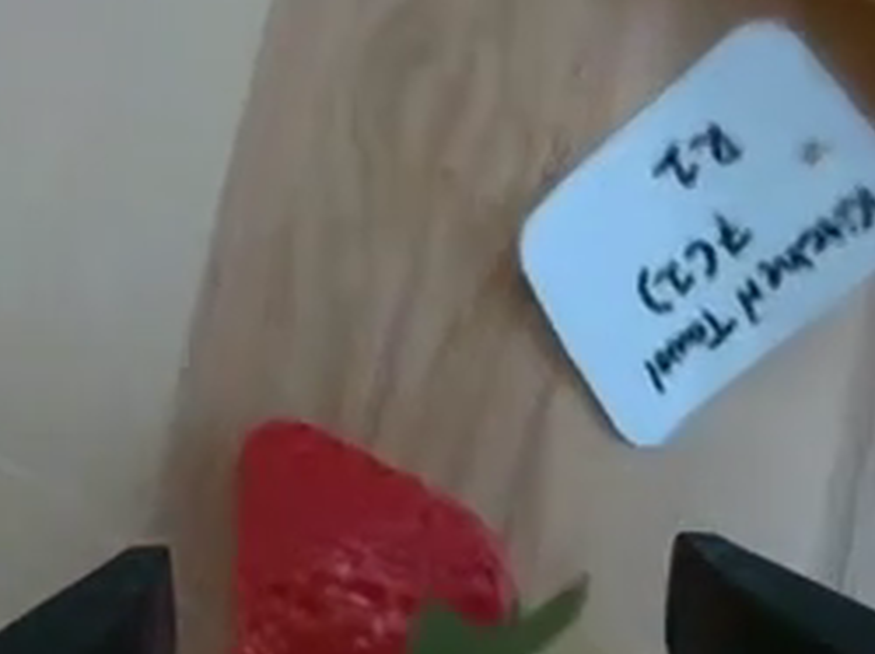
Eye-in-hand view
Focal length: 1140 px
Prompt: To guard the small white tag at (740, 208) against a sideways collision with the red toy strawberry at (383, 620), on which side of the small white tag at (740, 208) should a bumper go, right or left?
Response: left

Prompt: If you stuck a marker halfway between the red toy strawberry at (383, 620) and the small white tag at (740, 208), which side of the marker would the red toy strawberry at (383, 620) be on, left or right?
Response: left

